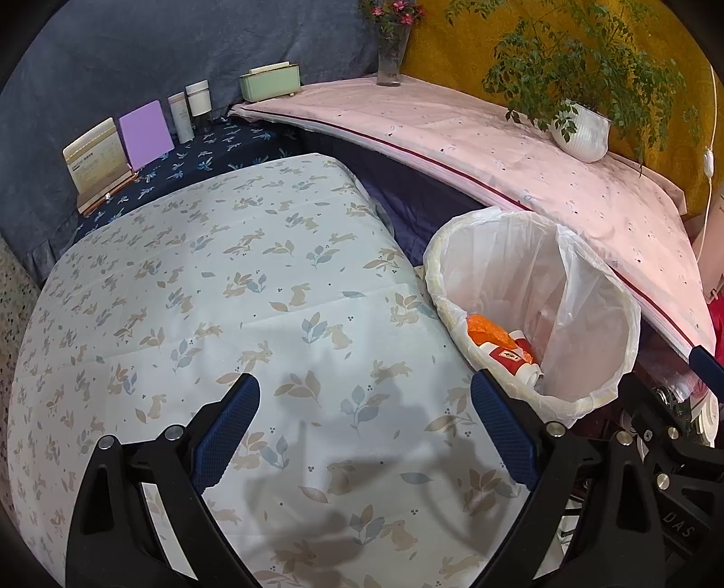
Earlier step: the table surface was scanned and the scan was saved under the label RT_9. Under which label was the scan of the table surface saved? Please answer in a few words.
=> RT_9
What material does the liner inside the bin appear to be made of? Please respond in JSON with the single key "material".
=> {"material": "plastic"}
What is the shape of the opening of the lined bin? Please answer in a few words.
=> Round
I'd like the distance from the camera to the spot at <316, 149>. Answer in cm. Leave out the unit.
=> 74.4
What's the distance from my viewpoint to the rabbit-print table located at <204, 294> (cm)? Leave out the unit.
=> 24.5
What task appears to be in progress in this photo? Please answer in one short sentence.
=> The gripper appears to be clearing rubbish from the table into a bin.
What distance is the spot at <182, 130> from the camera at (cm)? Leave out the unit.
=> 68.1
